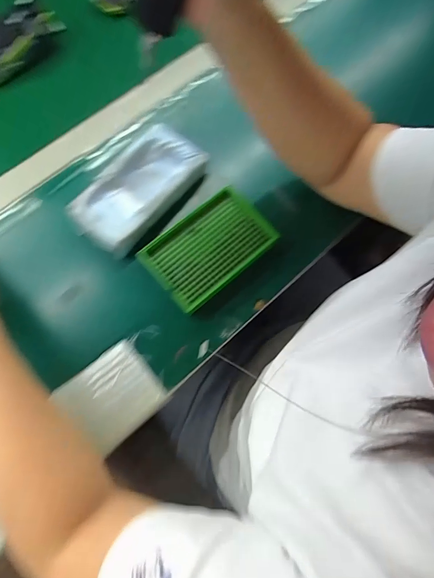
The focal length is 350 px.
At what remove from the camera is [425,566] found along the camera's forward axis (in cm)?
14.6

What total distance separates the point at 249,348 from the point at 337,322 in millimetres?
237

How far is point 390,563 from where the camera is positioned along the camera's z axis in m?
0.150

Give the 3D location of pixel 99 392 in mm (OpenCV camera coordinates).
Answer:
(-126, 111, 369)

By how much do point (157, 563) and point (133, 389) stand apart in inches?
7.20

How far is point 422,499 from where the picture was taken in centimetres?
16.7

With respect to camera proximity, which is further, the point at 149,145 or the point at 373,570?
the point at 149,145

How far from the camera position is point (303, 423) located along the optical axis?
26.7 cm

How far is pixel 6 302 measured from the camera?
40.9 centimetres

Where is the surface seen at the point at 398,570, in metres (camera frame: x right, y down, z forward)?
(0.077, 0.120, 0.147)

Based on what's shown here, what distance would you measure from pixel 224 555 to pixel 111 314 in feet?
1.031

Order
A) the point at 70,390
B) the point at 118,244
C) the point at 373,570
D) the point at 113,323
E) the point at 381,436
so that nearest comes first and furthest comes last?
the point at 373,570, the point at 381,436, the point at 70,390, the point at 118,244, the point at 113,323

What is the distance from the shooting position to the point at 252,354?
0.533 m

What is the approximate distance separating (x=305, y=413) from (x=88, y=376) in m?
0.230

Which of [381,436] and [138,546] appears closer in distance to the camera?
[381,436]

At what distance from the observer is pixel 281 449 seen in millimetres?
264

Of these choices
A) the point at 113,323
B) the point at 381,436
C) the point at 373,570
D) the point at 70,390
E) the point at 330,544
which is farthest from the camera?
the point at 113,323

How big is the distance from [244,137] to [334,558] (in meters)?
0.497

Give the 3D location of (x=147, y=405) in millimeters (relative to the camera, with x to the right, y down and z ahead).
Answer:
(-75, 125, 372)

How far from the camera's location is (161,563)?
0.208 meters

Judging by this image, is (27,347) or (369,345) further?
(27,347)

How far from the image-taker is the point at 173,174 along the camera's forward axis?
0.417 m

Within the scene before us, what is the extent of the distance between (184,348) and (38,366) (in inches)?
7.79
